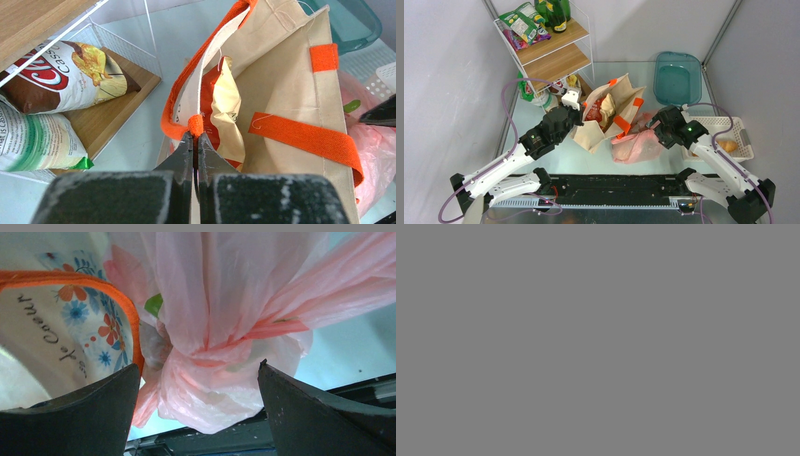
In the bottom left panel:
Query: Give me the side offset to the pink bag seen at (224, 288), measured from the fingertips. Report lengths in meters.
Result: 0.026 meters to the right
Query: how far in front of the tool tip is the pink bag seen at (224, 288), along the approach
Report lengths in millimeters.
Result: 95 millimeters
